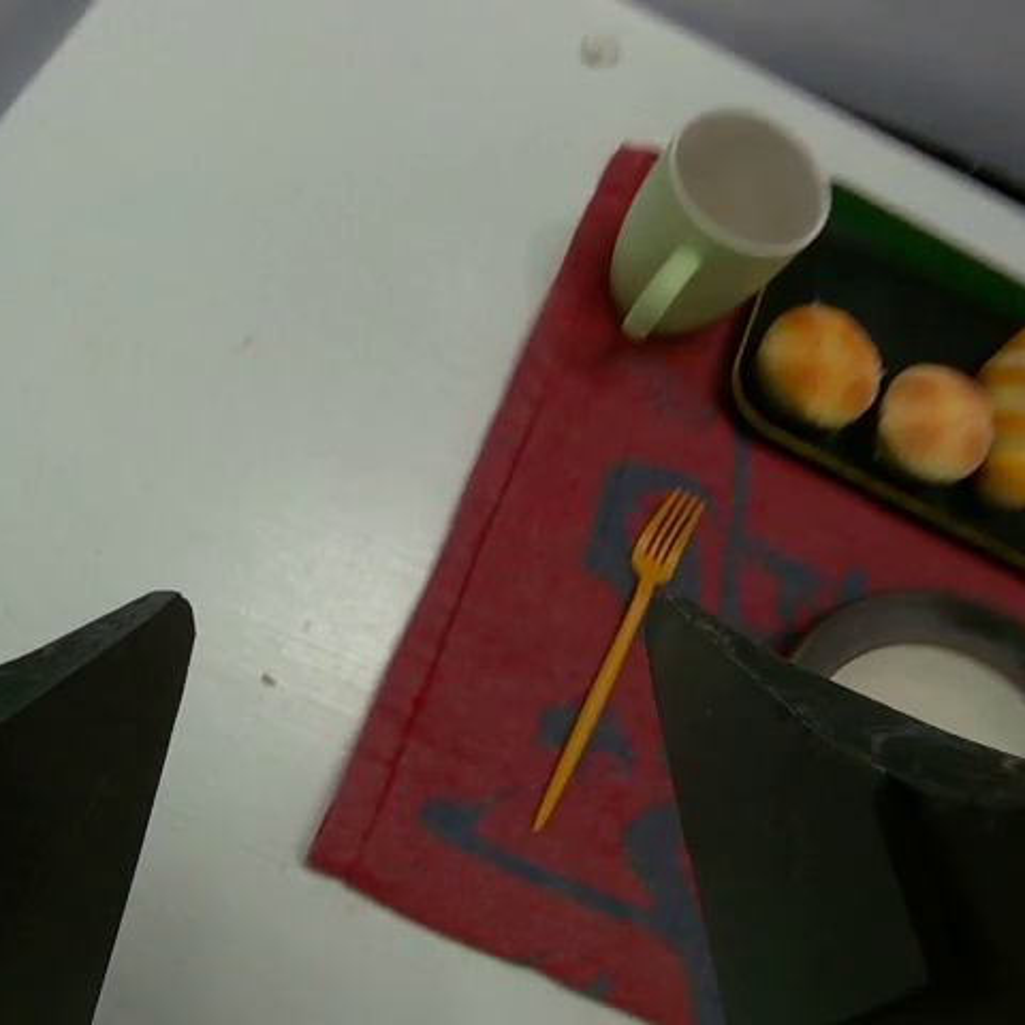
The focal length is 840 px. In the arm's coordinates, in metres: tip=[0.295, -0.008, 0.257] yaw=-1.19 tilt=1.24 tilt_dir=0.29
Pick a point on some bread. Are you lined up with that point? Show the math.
Bread: pixel (818, 368)
Where the gripper would land if lowered straight down: (298, 735)
Offset right in the picture ≈ 0.254 m
Offset up in the picture ≈ 0.189 m
Picture right, in the arm's axes = (cos(yaw), sin(yaw)) = (cos(-1.19), sin(-1.19)) = (0.372, -0.928)
Picture up, in the arm's axes = (-sin(yaw), cos(yaw)) = (0.928, 0.372)
Move = offset right * picture right + offset up * picture up = 0.254 * (0.372, -0.928) + 0.189 * (0.928, 0.372) = (0.270, -0.165) m
Target = tip + move = (0.295, -0.008) + (0.270, -0.165) = (0.565, -0.173) m
Length of the move = sqrt(0.270^2 + (-0.165)^2) = 0.316 m
Lined up (within 0.02 m)? 0.316 >= 0.02, so no
